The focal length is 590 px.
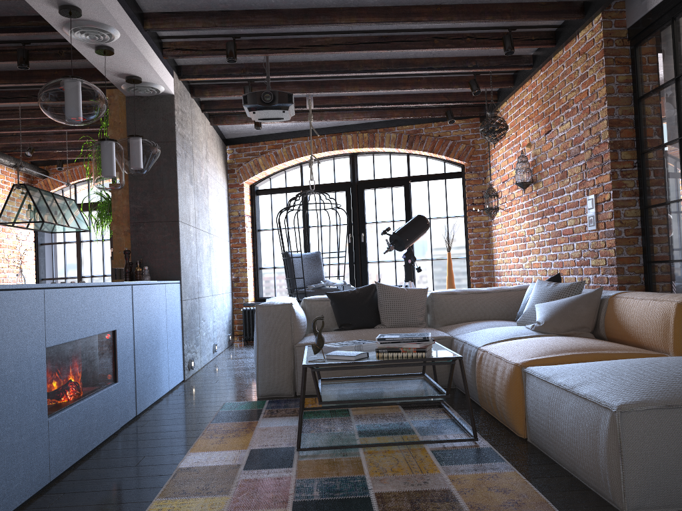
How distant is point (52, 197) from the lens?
620 centimetres

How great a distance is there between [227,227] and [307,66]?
3017 millimetres

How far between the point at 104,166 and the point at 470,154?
4506mm

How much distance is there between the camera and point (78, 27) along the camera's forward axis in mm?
3609

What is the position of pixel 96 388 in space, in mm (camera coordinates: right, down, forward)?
(-1264, 668, 3057)

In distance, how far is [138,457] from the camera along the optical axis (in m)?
2.80

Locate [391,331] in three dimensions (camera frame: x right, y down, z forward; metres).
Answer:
(0.37, 0.53, 4.33)

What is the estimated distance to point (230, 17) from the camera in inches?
164

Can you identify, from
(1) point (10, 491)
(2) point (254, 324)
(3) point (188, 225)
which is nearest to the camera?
(1) point (10, 491)

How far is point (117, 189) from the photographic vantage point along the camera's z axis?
3.93 meters

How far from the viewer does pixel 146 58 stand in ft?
13.7

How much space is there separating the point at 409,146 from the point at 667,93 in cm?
374

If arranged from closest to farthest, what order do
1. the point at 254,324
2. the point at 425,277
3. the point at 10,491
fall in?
1. the point at 10,491
2. the point at 254,324
3. the point at 425,277

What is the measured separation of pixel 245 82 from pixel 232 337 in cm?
339

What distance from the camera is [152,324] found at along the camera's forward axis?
407cm

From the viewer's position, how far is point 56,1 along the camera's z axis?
10.8 ft

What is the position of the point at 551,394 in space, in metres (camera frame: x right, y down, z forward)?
(0.87, 0.56, 2.43)

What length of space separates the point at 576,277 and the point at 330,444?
9.17 feet

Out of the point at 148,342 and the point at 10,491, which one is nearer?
the point at 10,491

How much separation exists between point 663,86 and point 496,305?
1.97 metres

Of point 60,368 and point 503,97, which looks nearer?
point 60,368

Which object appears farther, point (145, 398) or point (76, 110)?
point (145, 398)

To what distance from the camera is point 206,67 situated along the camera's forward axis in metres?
5.18
